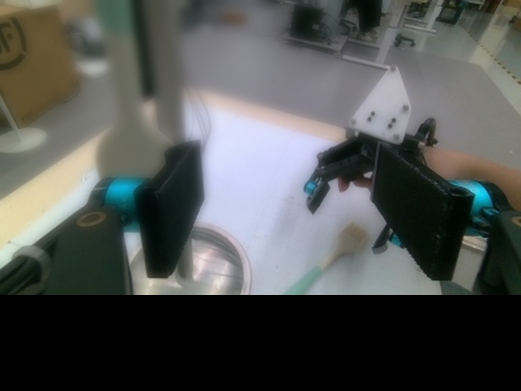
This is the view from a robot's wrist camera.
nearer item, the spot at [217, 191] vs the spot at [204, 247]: spot at [204, 247]
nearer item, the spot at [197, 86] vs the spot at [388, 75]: spot at [388, 75]
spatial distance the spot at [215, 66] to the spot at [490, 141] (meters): 2.1
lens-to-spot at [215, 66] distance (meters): 2.4
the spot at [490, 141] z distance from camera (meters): 1.9
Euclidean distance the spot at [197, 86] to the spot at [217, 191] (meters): 1.8
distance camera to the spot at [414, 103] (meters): 2.3
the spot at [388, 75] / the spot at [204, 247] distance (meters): 0.3
